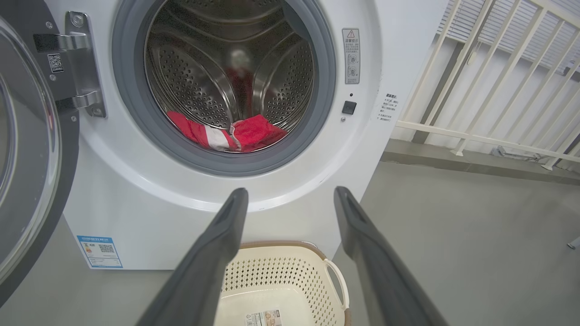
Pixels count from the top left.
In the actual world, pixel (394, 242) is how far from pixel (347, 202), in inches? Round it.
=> approximately 34 inches
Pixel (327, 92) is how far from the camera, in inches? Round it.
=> approximately 15 inches
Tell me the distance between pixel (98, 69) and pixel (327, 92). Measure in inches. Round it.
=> approximately 14 inches
